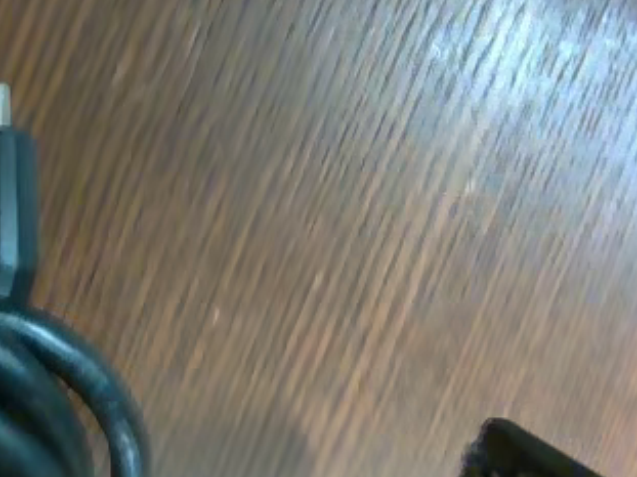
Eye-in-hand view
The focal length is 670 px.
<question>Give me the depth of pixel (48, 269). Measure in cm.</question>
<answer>9.5</answer>
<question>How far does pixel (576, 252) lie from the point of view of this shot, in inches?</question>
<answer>5.3</answer>
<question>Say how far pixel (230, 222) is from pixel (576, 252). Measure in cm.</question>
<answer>6.8</answer>
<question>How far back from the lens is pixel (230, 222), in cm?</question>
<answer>10.5</answer>
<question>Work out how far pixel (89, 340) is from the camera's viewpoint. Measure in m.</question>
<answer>0.100</answer>
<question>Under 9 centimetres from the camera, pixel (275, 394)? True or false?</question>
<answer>false</answer>
